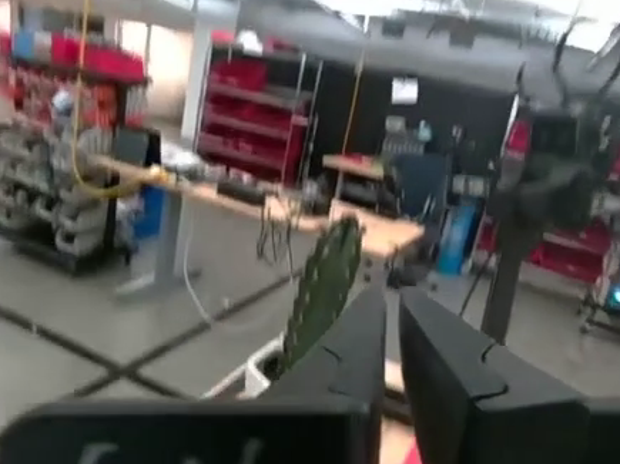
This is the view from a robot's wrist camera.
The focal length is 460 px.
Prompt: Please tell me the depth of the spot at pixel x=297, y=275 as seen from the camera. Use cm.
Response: 365.3 cm

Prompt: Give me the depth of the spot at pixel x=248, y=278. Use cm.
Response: 352.7 cm

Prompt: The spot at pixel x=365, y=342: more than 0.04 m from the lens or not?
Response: yes

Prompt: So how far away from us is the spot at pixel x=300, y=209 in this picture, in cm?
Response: 236.8 cm

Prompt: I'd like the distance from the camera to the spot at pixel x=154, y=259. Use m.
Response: 3.471 m

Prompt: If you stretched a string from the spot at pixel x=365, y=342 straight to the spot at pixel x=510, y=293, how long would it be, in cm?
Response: 75.7 cm

